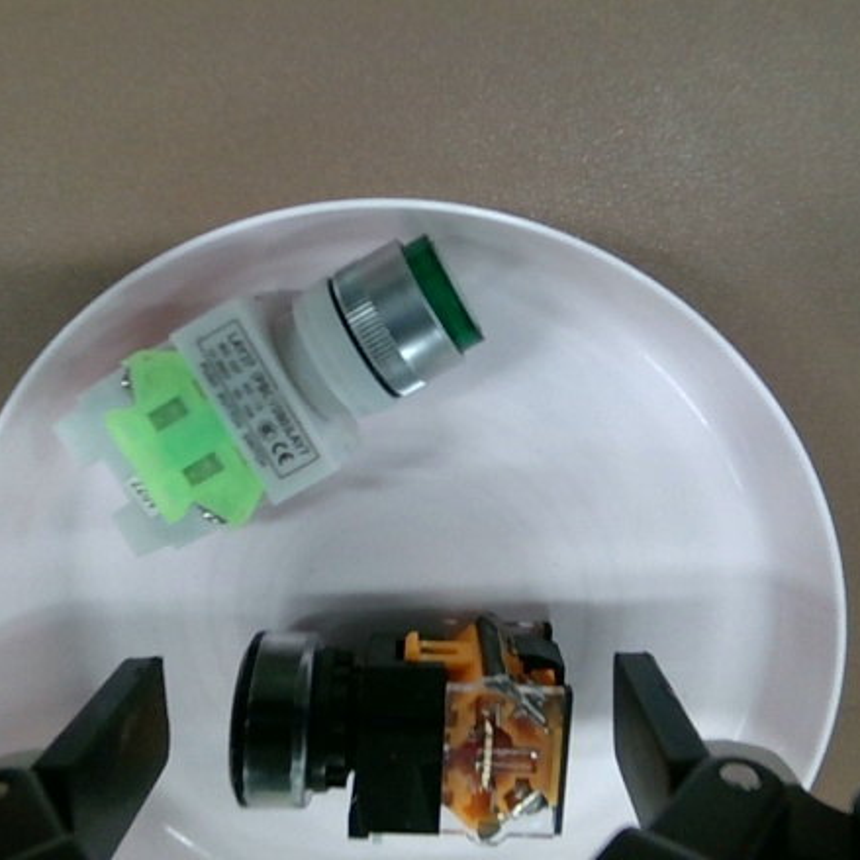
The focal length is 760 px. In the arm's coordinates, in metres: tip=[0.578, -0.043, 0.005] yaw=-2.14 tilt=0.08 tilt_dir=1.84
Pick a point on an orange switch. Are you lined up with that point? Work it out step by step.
Orange switch: pixel (404, 735)
Going straight down, the gripper lands at: (389, 668)
Error right in the picture ≈ 0.005 m
Error up in the picture ≈ -0.005 m
Picture right, in the arm's axes = (cos(yaw), sin(yaw)) = (cos(-2.14), sin(-2.14)) = (-0.539, -0.842)
Picture up, in the arm's axes = (-sin(yaw), cos(yaw)) = (0.842, -0.539)
Move = error right × picture right + error up × picture up = 0.005 × (-0.539, -0.842) + (-0.005) × (0.842, -0.539) = (-0.007, -0.002) m
New position = tip + move = (0.578, -0.043) + (-0.007, -0.002) = (0.571, -0.045) m
Distance to move = √((-0.007)² + (-0.002)²) = 0.007 m
Lined up (within 0.02 m)? 0.007 < 0.02, so yes
